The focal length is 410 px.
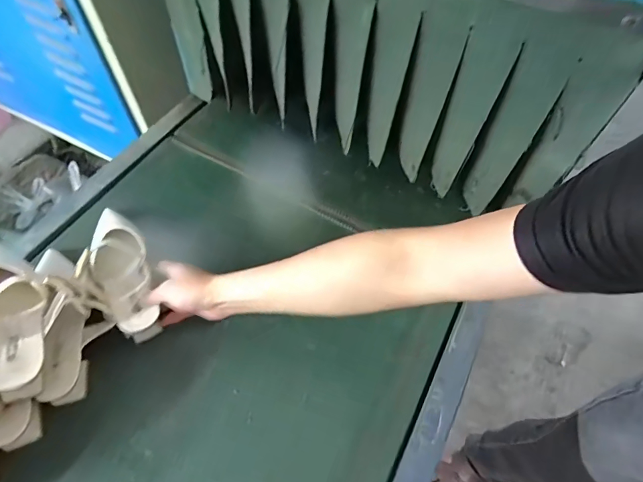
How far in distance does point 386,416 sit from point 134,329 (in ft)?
1.144

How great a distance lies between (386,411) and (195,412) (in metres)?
0.247

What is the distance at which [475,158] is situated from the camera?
2.050 ft

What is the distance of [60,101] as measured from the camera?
1.020 metres

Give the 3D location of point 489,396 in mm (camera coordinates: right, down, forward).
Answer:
(487, 450, 1183)

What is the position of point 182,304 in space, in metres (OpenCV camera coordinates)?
(-0.175, 0.080, 0.516)

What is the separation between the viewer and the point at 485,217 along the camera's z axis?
1.161 ft

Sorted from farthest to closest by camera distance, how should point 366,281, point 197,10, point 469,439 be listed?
point 469,439 → point 197,10 → point 366,281

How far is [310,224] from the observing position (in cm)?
70.2

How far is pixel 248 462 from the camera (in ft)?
1.652

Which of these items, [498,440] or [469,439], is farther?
[469,439]

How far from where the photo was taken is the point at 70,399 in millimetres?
527

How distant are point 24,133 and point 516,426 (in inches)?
64.61

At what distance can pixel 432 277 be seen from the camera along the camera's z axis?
1.258 ft

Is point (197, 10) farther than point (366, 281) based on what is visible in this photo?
Yes

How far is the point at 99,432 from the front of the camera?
20.36 inches

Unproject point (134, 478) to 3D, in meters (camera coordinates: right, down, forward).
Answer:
(-0.221, 0.281, 0.486)

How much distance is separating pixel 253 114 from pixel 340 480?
1.994 ft

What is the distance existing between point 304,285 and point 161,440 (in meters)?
0.274

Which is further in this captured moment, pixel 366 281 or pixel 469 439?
pixel 469 439

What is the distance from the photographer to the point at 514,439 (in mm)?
768

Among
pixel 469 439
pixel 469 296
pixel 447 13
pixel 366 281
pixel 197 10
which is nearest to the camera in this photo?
pixel 469 296

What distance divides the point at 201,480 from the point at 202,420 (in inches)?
2.61
